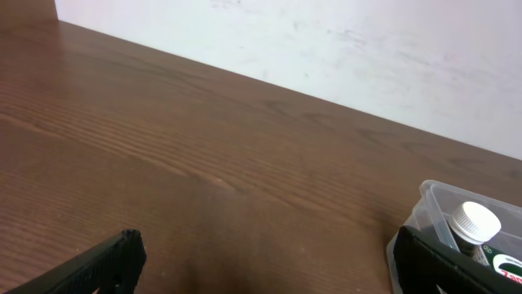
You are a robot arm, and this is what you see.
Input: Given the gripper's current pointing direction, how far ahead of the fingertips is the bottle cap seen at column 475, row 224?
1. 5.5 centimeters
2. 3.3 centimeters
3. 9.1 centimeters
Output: 3.
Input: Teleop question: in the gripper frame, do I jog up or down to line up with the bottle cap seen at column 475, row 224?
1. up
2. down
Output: 2.
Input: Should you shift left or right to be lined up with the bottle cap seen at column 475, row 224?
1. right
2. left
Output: 1.
